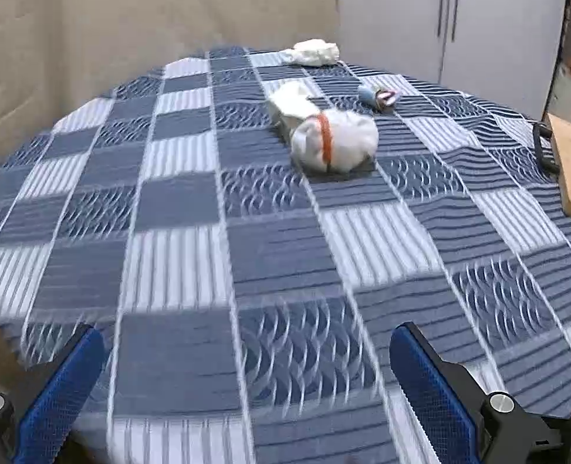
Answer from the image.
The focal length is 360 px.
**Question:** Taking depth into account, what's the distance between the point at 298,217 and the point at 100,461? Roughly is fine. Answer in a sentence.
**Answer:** It's about 225 mm.

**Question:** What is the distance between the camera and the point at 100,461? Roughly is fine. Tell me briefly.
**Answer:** 155 mm or so.

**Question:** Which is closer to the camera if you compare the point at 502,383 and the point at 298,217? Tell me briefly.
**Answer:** The point at 502,383, by the look of it.

